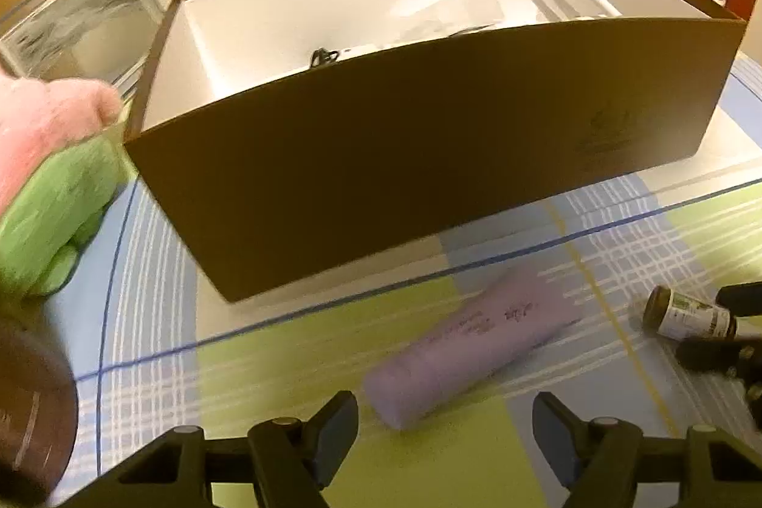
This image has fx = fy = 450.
The brown-rimmed box near (284,171) vs the lilac tube: smaller in real life is the lilac tube.
The brown-rimmed box near (284,171), compared to the lilac tube, appears on the left side in the image.
In image terms, the vertical direction the brown-rimmed box near (284,171) must move to reach the lilac tube is down.
